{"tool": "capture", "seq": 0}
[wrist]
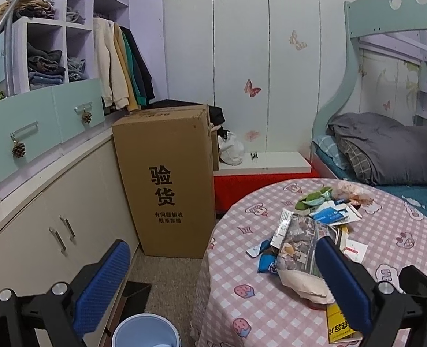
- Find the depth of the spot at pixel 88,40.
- 88.7 cm
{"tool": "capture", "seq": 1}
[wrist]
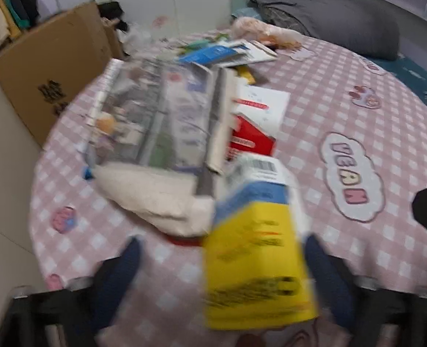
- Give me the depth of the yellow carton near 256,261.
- 9.6 cm
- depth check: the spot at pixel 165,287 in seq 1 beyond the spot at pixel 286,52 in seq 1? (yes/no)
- No
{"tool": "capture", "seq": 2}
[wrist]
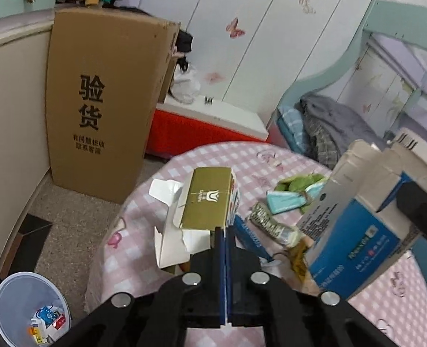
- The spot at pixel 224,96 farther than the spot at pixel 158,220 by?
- 124.0 cm
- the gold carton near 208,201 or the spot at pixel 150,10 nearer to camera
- The gold carton near 208,201
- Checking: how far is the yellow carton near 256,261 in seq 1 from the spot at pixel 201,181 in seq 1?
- 6.3 cm
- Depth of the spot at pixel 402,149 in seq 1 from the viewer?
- 17.9 cm
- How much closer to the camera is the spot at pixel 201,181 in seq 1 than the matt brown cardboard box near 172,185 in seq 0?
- 93.6 cm
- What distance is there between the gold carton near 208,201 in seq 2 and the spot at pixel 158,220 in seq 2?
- 9.2 cm
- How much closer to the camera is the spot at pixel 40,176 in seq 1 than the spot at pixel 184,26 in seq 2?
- 93.7 cm
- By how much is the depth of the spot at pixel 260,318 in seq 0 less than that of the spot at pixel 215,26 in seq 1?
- 105.5 cm
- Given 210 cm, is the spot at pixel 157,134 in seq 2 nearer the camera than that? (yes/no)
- Yes
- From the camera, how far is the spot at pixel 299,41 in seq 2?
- 120.2 cm
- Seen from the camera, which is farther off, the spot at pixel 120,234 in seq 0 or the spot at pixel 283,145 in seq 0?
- The spot at pixel 283,145 in seq 0
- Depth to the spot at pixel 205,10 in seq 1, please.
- 120.9 cm
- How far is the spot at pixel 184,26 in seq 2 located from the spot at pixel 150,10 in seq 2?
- 24.2 cm
